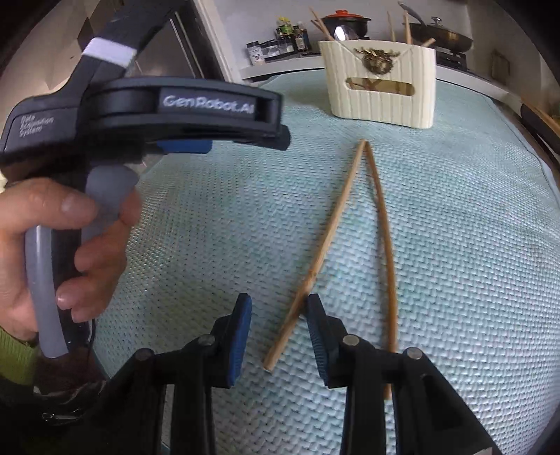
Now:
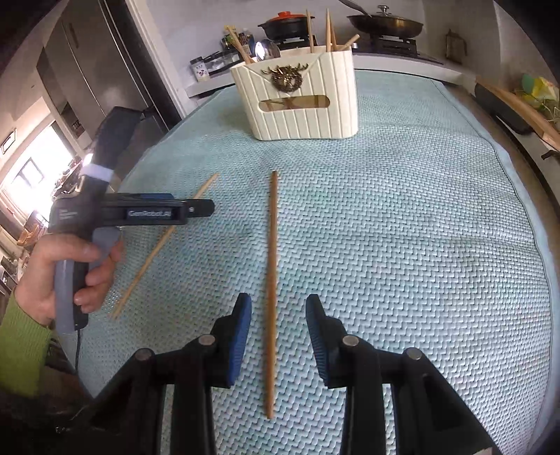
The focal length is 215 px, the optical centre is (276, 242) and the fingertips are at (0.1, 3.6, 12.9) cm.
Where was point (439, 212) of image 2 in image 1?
[509, 204]
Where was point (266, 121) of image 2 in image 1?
[350, 99]
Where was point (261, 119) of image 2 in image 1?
[345, 96]
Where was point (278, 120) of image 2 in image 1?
[362, 100]
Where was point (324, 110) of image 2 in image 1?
[409, 98]
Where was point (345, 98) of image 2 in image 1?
[428, 91]
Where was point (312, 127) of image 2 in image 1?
[395, 112]
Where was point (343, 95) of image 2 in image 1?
[427, 88]
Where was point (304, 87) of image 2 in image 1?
[394, 73]
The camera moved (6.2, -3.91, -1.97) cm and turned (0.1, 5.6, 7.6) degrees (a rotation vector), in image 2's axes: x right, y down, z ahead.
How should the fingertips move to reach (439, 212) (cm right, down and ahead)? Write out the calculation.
Match in image 1: (509, 204)
Lens distortion: too large to triangulate
Depth ≈ 15.1 cm
Right of the camera ≈ 14.6 cm
Down from the camera ≈ -2.6 cm
From the fingertips = (right, down, depth) - fingertips = (14.6, -2.6, 15.1) - (0.1, 3.6, 12.9) = (14.5, -6.2, 2.2) cm
Is that point where the fingertips would close? no
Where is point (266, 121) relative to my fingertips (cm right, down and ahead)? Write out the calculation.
Match in image 1: (350, 99)
Lens distortion: too large to triangulate
Depth ≈ 25.2 cm
Right of the camera ≈ -1.4 cm
Down from the camera ≈ -15.9 cm
From the fingertips = (right, down, depth) - fingertips = (-1.4, -15.9, 25.2) - (0.1, 3.6, 12.9) = (-1.5, -19.5, 12.3) cm
Is that point where the fingertips would close? no
